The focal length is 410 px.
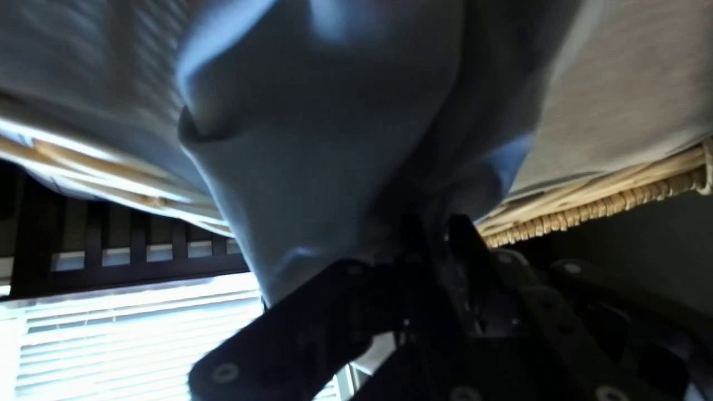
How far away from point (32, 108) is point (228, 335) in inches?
46.89

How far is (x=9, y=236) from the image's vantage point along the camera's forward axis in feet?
3.48

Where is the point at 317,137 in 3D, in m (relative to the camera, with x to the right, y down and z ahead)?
(-0.014, -0.023, 0.144)

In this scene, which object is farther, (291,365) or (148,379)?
(148,379)

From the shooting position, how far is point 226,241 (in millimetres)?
1257

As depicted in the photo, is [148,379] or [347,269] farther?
[148,379]

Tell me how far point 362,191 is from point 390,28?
56mm

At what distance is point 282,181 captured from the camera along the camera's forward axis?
148mm

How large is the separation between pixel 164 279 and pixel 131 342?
18.4cm

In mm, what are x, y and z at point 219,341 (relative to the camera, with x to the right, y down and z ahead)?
(-403, 407, 1189)

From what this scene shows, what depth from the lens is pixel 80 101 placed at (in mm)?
133

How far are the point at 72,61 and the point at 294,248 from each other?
0.09 m

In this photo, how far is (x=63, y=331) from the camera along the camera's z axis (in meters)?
1.07

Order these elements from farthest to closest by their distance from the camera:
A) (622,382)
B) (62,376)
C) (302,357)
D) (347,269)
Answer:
(62,376)
(347,269)
(302,357)
(622,382)

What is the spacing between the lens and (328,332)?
0.366 feet

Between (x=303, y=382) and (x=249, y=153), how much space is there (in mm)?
80

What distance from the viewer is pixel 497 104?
0.15 m

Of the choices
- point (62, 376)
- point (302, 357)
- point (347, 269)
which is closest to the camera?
point (302, 357)

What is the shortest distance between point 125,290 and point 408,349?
4.046 ft

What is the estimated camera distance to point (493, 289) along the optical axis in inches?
4.67

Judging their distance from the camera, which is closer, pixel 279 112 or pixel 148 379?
pixel 279 112

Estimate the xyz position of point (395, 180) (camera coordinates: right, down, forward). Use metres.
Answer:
(0.014, -0.008, 0.151)

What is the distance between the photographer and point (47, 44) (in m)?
0.12
